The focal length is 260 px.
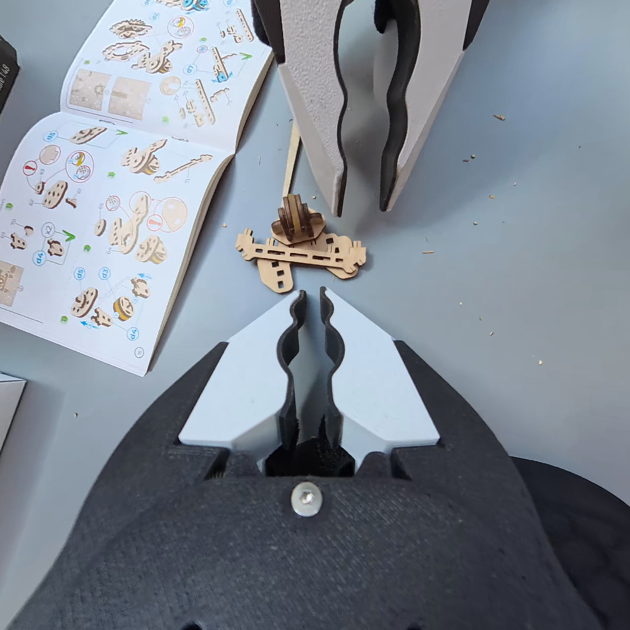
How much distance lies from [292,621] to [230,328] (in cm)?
13.5

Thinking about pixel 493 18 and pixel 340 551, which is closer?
pixel 340 551

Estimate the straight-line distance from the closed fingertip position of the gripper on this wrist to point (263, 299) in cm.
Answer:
3.2

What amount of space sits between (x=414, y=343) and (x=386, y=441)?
93mm

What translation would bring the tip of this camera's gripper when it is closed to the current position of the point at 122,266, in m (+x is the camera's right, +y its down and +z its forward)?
(-0.120, -0.016, 0.012)

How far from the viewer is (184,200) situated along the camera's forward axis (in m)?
0.162

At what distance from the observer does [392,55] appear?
0.420 ft

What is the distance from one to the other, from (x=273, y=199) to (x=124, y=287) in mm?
108

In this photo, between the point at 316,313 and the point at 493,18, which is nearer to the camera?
the point at 316,313

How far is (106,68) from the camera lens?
0.191 metres

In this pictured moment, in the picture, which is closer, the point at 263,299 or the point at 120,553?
the point at 120,553

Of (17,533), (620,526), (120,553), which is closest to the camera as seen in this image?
(120,553)

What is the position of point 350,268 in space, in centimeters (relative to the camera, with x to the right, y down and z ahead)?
(2.0, -2.7, 15.3)

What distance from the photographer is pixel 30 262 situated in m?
0.172

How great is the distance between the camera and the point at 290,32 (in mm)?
93

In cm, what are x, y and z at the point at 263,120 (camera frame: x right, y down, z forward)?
(-3.5, -13.2, 18.0)

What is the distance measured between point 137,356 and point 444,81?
0.673 feet

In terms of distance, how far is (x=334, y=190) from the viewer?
0.130 meters

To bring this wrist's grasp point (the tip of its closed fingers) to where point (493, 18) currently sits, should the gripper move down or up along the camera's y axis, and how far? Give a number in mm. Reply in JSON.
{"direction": "up", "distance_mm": 183}

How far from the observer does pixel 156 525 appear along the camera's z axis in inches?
1.84

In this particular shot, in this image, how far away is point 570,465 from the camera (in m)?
0.131

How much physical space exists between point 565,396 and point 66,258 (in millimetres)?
300

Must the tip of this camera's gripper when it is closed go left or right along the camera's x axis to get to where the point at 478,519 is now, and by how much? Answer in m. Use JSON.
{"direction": "right", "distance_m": 0.032}

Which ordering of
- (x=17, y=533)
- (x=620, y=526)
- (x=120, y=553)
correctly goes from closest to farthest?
(x=120, y=553) < (x=620, y=526) < (x=17, y=533)

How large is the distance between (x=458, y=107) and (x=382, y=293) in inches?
5.15

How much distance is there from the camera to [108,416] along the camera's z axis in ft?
0.512

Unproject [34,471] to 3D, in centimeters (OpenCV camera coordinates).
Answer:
(-16.4, 9.1, 15.5)
